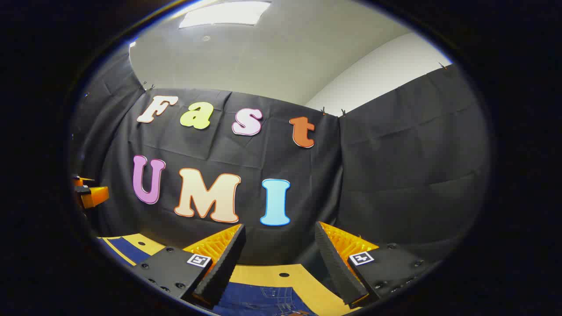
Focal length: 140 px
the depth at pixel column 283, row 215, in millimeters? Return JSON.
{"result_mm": 761}
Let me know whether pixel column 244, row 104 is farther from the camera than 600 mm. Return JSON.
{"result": true}
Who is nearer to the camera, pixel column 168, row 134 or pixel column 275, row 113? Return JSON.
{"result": "pixel column 168, row 134"}
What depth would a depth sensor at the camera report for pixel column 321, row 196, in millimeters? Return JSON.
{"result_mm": 883}
